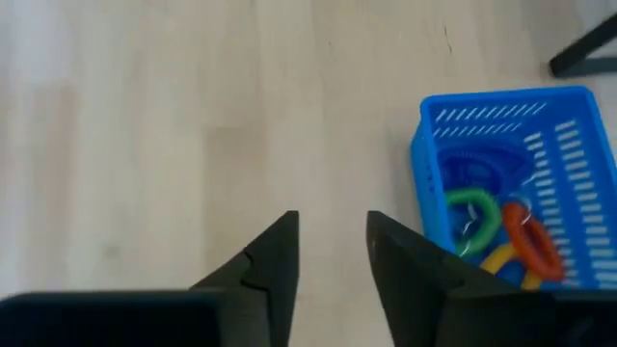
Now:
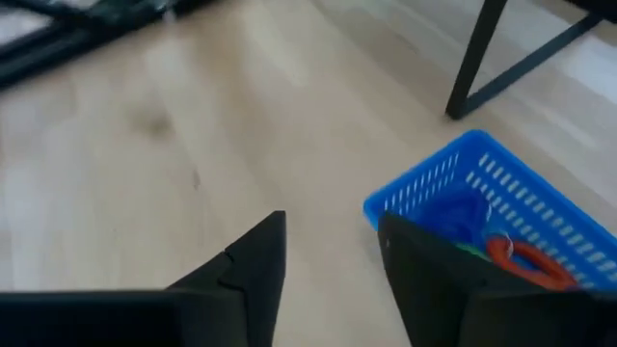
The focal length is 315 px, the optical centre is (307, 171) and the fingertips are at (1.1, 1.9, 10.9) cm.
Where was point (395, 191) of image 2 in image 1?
[458, 108]
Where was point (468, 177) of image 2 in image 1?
[529, 137]
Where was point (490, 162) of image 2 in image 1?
[570, 131]
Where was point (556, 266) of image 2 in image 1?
[552, 248]
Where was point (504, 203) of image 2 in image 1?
[548, 178]
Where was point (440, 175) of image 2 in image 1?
[508, 118]
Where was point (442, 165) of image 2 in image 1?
[520, 108]
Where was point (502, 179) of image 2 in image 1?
[569, 154]
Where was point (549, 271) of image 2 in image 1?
[544, 251]
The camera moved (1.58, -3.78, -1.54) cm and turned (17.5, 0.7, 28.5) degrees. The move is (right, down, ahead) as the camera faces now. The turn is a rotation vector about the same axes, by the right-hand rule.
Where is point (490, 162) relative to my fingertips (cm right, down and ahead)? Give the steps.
Match in image 1: (570, 131)
Lens distortion: small
Corrected for the turn = (570, 131) rotated by (-17.5, -0.7, -28.5) degrees = (526, 110)
Shift in y = 110 - 162 = -52 px
Pixels from centre = 110 - 171 = -61 px
Depth = (focal length * move down - pixels from centre * move ahead) / shift = (315 * (-3.78) - (-61) * (-1.54)) / (-52) = (-1190.7 - 93.94) / (-52) = -1284.64 / (-52) = 24.7 cm
Right of the camera ~ 14.6 cm
Down from the camera ~ -0.7 cm
Offset = (right, down, depth) - fingertips = (14.6, -0.7, 24.7) - (1.1, 1.9, 10.9) = (13.5, -2.6, 13.8) cm
Is that point where the fingertips would close? no
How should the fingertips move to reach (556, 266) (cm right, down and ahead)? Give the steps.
Match in image 1: (552, 248)
Lens distortion: small
Corrected for the turn = (552, 248) rotated by (-17.5, -0.7, -28.5) degrees = (592, 215)
Shift in y = 215 - 266 = -51 px
Pixels from centre = 215 - 171 = 44 px
Depth = (focal length * move down - pixels from centre * move ahead) / shift = (315 * (-3.78) - 44 * (-1.54)) / (-51) = (-1190.7 - (-67.76)) / (-51) = -1122.94 / (-51) = 22.0 cm
Right of the camera ~ 17.7 cm
Down from the camera ~ 6.7 cm
Offset = (right, down, depth) - fingertips = (17.7, 6.7, 22.0) - (1.1, 1.9, 10.9) = (16.6, 4.8, 11.1) cm
Is that point where the fingertips would close? no
